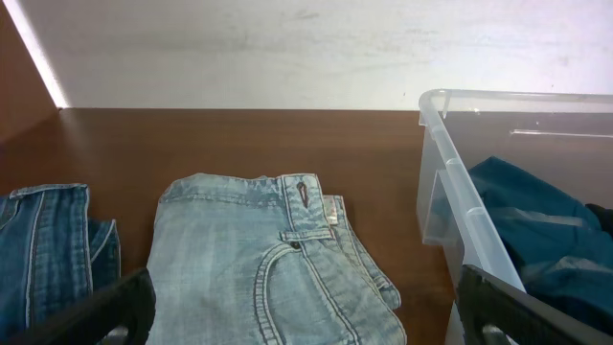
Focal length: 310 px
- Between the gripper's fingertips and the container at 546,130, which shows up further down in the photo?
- The gripper's fingertips
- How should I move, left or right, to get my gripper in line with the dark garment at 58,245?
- Left
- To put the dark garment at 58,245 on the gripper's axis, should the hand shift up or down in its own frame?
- Down
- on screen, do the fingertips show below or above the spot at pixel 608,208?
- Below
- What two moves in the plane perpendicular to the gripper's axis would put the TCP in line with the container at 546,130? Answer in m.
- Right: 0.247 m, then down: 0.028 m
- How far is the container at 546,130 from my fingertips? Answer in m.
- 0.342 m
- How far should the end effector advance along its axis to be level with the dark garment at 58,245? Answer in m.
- 0.137 m
